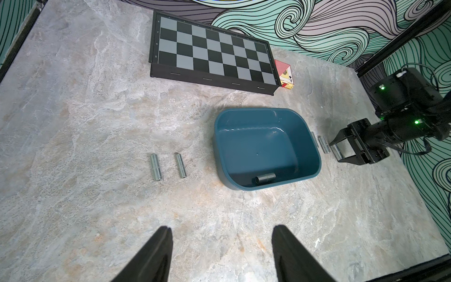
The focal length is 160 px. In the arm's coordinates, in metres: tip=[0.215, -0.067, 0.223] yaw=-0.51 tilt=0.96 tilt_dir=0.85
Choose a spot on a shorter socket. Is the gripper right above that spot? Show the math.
Shorter socket: at (182, 172)
Spot straight below the gripper: (187, 228)
Gap right in the picture ≈ -0.020 m
Gap up in the picture ≈ 0.091 m
Picture right, in the arm's axes = (cos(yaw), sin(yaw)) = (cos(-0.51), sin(-0.51)) = (0.873, -0.488)
Picture up, in the arm's axes = (-sin(yaw), cos(yaw)) = (0.488, 0.873)
Move = gap right * picture right + gap up * picture up = -0.020 * (0.873, -0.488) + 0.091 * (0.488, 0.873) = (0.027, 0.089) m
Goal = tip + move = (0.215, -0.067) + (0.027, 0.089) = (0.242, 0.022) m
Distance to move = sqrt(0.027^2 + 0.089^2) = 0.093 m
Lined up (within 0.02 m)? 0.093 >= 0.02, so no
